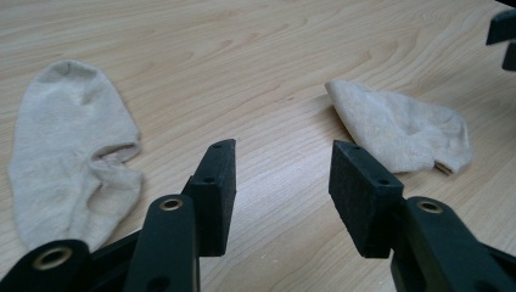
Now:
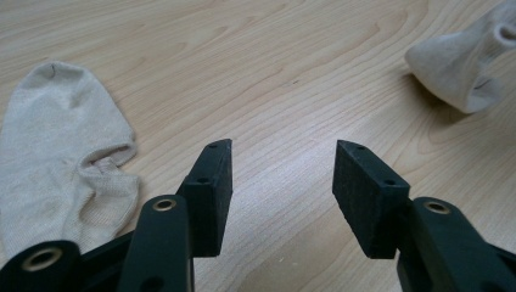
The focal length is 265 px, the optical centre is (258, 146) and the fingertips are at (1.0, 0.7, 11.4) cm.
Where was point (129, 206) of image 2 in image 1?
[132, 199]
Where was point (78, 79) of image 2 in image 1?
[91, 78]
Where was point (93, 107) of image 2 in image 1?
[103, 105]
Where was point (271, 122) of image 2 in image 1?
[265, 133]
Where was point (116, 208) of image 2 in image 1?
[120, 200]
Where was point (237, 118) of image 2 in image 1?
[235, 127]
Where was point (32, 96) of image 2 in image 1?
[46, 90]
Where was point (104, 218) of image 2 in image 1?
[109, 208]
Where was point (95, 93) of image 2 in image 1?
[106, 92]
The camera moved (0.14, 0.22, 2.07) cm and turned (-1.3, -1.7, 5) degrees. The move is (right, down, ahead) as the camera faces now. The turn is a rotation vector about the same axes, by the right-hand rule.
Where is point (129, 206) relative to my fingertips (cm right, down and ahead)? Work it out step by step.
In image 1: (132, 199)
Lens distortion: small
With the camera's turn undone = (132, 199) rotated by (1.3, 1.7, -5) degrees = (147, 202)
Parallax in x = 147 - 129 = 18 px
Pixels from centre = 147 - 258 = -111 px
Depth = (focal length * move right - pixels from centre * move ahead) / parallax = (265 * 0.14 - (-111) * 2.07) / 18 = (37.1 - (-229.77)) / 18 = 266.87 / 18 = 14.8 cm
Right of the camera = (x - centre x) * depth / focal length = (129 - 258) * 14.8 / 265 = -7.2 cm
Down from the camera = (y - centre y) * depth / focal length = (206 - 146) * 14.8 / 265 = 3.4 cm
Offset = (right, down, depth) - fingertips = (-7.2, 3.4, 14.8) - (1.0, 0.7, 11.4) = (-8.2, 2.7, 3.4) cm
Would the fingertips close on that exact spot? no
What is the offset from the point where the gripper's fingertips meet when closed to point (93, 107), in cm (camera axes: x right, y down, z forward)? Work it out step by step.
In image 1: (103, 105)
Lens distortion: small
With the camera's turn undone = (103, 105) rotated by (1.3, 1.7, -5) degrees = (110, 113)
Parallax in x = 110 - 93 = 17 px
Pixels from centre = 110 - 258 = -148 px
Depth = (focal length * move right - pixels from centre * move ahead) / parallax = (265 * 0.14 - (-148) * 2.07) / 17 = (37.1 - (-306.36)) / 17 = 343.46 / 17 = 20.2 cm
Right of the camera = (x - centre x) * depth / focal length = (93 - 258) * 20.2 / 265 = -12.6 cm
Down from the camera = (y - centre y) * depth / focal length = (107 - 146) * 20.2 / 265 = -3.0 cm
Offset = (right, down, depth) - fingertips = (-12.6, -3.0, 20.2) - (1.0, 0.7, 11.4) = (-13.6, -3.7, 8.8) cm
Would the fingertips close on that exact spot? no
